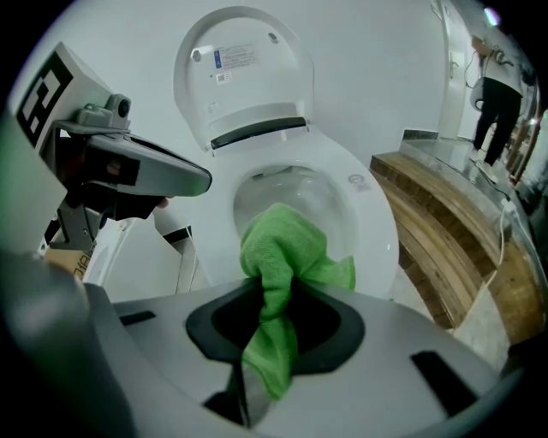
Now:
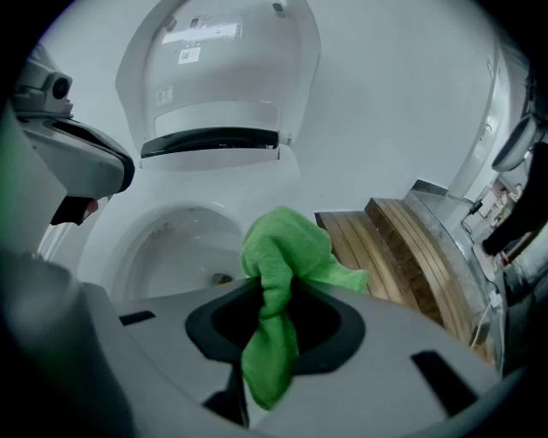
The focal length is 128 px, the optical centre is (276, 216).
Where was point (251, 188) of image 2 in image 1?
[302, 145]
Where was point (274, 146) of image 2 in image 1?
[303, 125]
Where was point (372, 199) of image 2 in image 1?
[373, 157]
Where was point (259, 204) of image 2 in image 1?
[311, 150]
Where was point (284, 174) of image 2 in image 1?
[315, 136]
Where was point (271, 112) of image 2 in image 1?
[290, 106]
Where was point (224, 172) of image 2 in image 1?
[280, 143]
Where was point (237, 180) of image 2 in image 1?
[291, 144]
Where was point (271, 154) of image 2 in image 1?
[302, 129]
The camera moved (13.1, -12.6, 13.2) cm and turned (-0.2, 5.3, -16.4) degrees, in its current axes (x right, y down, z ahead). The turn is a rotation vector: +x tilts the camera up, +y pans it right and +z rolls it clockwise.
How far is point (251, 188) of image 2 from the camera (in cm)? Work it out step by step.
Same point in image 1: (302, 145)
Lens distortion: too large to triangulate
Estimated depth ≈ 19.5 cm
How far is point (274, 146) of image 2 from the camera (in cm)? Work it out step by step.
Same point in image 1: (303, 125)
Lens distortion: too large to triangulate
Estimated depth ≈ 21.6 cm
